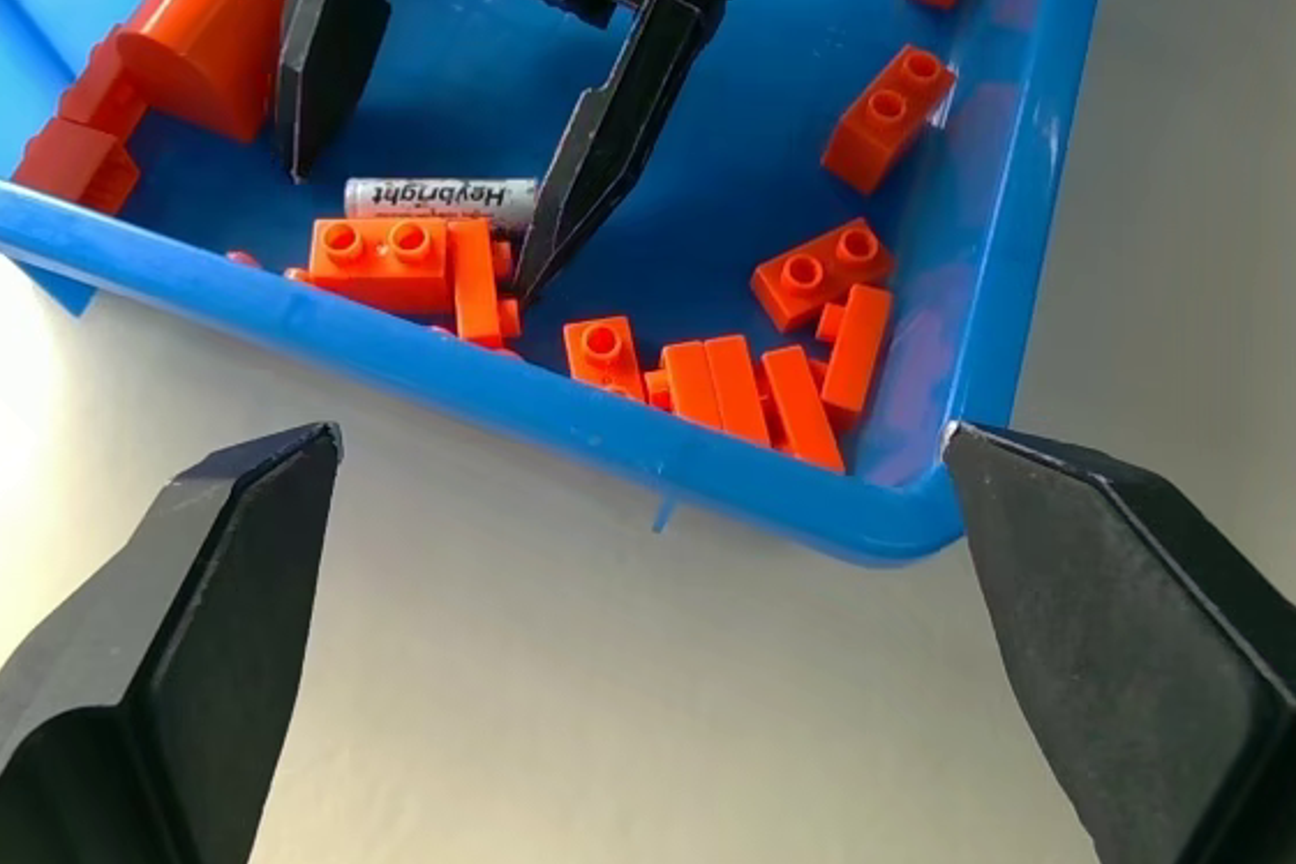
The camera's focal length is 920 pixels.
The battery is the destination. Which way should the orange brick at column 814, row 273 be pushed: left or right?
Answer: Left
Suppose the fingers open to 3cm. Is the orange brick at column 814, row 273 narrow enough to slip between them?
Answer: Yep
